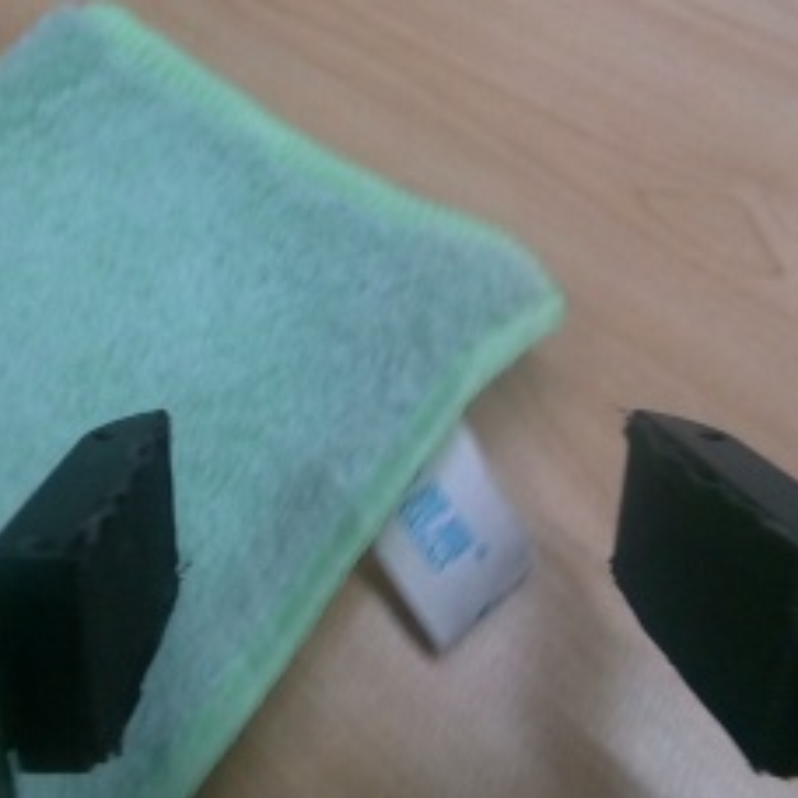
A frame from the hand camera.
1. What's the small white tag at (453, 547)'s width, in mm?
20 mm
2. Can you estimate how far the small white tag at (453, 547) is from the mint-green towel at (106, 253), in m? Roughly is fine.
0.09 m
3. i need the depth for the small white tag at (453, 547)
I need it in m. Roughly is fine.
0.12 m
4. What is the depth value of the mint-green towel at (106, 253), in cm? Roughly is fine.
15 cm
